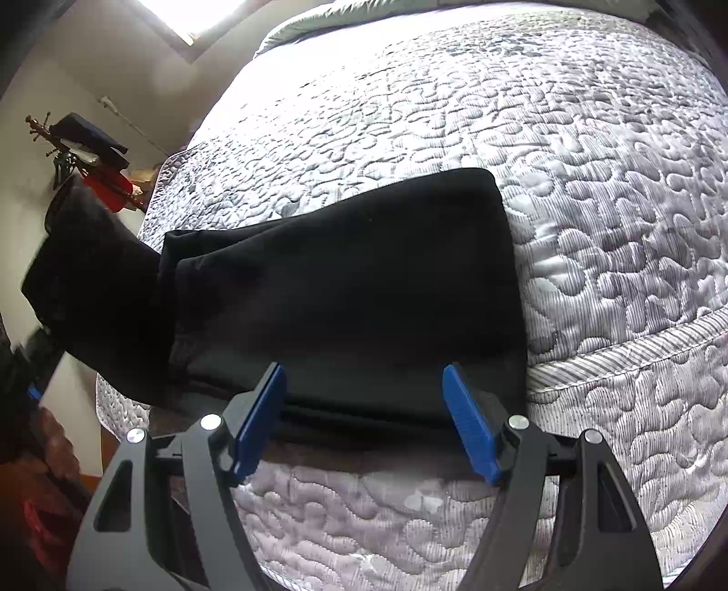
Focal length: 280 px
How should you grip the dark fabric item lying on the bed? Pinch a folded edge of the cloth gently between your fingers and lift slowly so it doesn't drag the bedding along.
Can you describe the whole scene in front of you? You are looking at a bed covered with a pale, quilted cover, with a piece of black fabric spread out and partly folded on top of it. Your gripper's two blue-padded fingers are open at the near edge of the cloth. In the background on the left there is a wall with some dark and red things near it, and a bright opening shows at the top.
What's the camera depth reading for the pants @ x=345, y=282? roughly 16.0 centimetres
